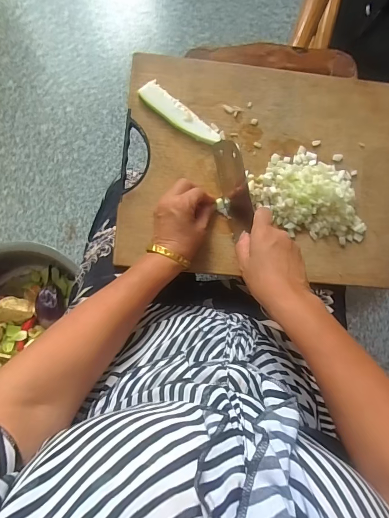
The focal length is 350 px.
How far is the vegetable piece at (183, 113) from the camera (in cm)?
47.4
